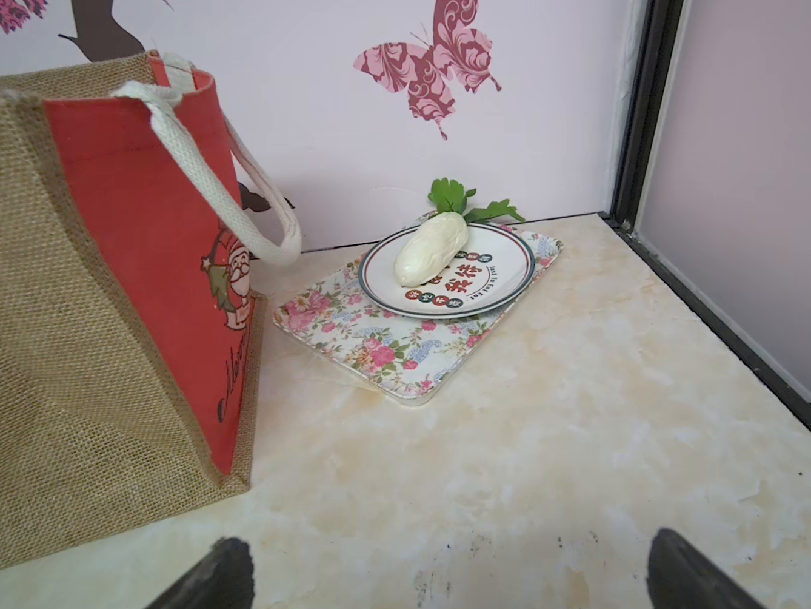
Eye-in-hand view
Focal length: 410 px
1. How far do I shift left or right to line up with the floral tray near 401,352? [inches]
Left: 1.9 inches.
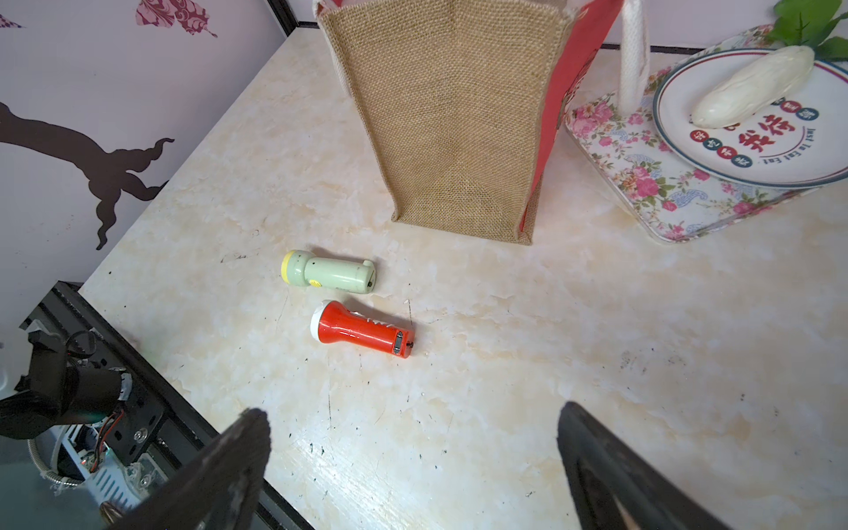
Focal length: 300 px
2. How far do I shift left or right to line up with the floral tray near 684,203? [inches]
Right: 12.2 inches.
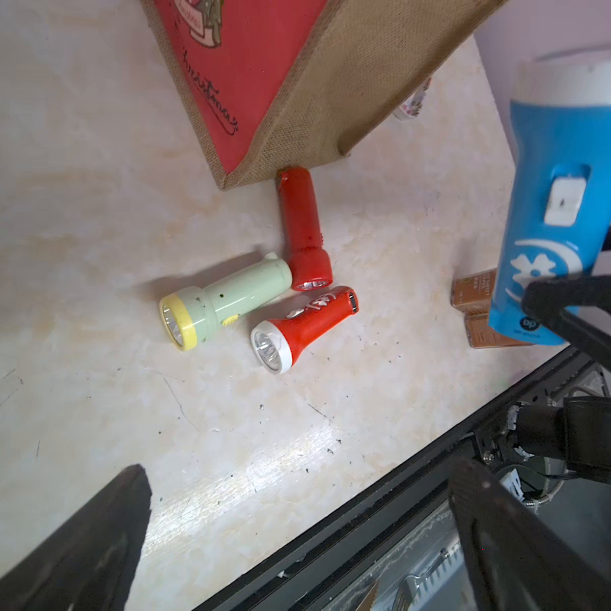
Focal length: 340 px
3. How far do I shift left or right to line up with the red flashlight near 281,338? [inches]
Left: 0.5 inches.
